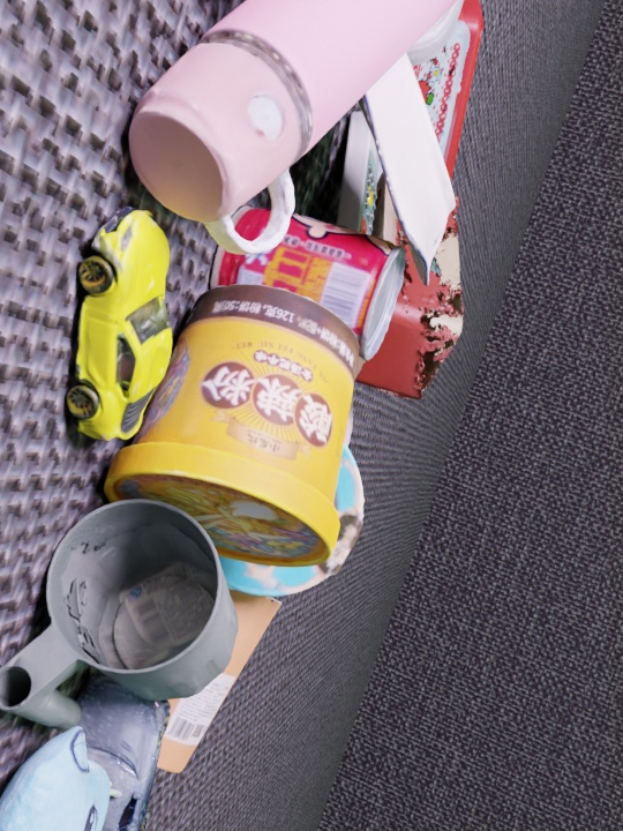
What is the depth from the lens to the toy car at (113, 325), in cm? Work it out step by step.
Edge pixels: (133, 209), (112, 440)
Actual size across the view ≈ 10.0 cm
Apparent size = sqrt((133 - 112)^2 + (440 - 209)^2) = 232 px
Focal length ≈ 1060 px
Depth = focal length * actual size / apparent size = 1060 * 10.0 / 232 = 45.7 cm
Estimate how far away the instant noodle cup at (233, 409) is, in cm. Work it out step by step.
Edge pixels: (331, 312), (217, 550)
Actual size across the view ≈ 13.6 cm
Apparent size = sqrt((331 - 217)^2 + (550 - 312)^2) = 264 px
Depth = focal length * actual size / apparent size = 1060 * 13.6 / 264 = 54.6 cm
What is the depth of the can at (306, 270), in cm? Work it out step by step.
Edge pixels: (218, 250), (387, 330)
Actual size across the view ≈ 10.4 cm
Apparent size = sqrt((387 - 218)^2 + (330 - 250)^2) = 187 px
Depth = focal length * actual size / apparent size = 1060 * 10.4 / 187 = 59.0 cm
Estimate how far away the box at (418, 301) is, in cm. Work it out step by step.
Edge pixels: (457, 210), (407, 397)
Actual size across the view ≈ 14.5 cm
Apparent size = sqrt((457 - 407)^2 + (397 - 210)^2) = 194 px
Depth = focal length * actual size / apparent size = 1060 * 14.5 / 194 = 79.2 cm
